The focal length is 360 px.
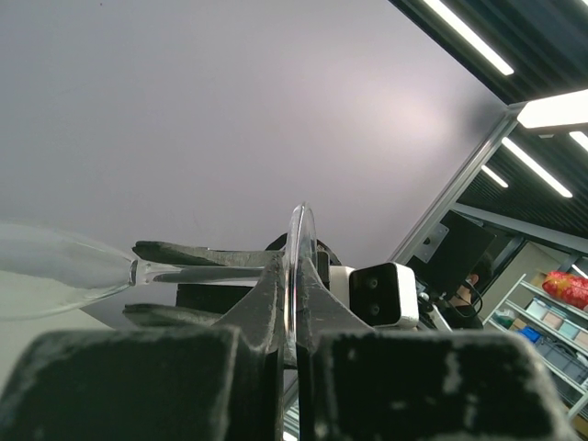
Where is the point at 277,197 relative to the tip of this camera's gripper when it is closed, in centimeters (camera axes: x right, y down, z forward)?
(-4.1, -7.4, 67.7)

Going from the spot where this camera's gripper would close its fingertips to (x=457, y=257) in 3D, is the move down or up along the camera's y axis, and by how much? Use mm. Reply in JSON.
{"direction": "down", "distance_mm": 82}

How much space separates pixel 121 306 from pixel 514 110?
100.5 centimetres

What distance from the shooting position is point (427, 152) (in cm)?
84.0

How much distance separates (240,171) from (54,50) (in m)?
0.447

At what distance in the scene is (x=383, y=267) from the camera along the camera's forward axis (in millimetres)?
243

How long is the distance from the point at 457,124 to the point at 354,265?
0.412 meters

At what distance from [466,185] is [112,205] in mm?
834

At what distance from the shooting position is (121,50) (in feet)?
2.415

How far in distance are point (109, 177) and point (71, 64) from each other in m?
0.240

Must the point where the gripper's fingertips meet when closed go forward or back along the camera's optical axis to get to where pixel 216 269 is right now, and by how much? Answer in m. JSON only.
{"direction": "forward", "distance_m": 0.032}

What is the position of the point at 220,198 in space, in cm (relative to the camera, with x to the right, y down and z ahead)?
(-17.5, -5.1, 81.5)

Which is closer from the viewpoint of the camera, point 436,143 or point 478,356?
point 478,356

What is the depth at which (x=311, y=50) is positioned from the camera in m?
0.771

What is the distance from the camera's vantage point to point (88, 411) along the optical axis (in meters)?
0.030

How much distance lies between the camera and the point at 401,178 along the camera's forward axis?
2.778 ft

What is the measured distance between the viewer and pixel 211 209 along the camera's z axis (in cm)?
81.7

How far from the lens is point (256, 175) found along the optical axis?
2.667ft

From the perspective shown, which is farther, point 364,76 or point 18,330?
point 364,76

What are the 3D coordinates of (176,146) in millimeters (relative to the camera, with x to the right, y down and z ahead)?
(-263, -164, 784)

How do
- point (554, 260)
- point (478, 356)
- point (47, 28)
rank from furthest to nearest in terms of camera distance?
point (554, 260), point (47, 28), point (478, 356)

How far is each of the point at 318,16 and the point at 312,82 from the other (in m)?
0.135

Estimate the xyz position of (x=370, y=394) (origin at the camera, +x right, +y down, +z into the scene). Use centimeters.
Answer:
(0.7, 1.7, 3.5)

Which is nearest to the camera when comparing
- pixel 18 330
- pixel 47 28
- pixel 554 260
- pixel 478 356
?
pixel 478 356

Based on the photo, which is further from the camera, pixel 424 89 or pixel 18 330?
pixel 424 89

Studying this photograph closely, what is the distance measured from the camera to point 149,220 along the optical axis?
808mm

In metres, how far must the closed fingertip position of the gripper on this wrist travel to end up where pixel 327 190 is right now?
0.695
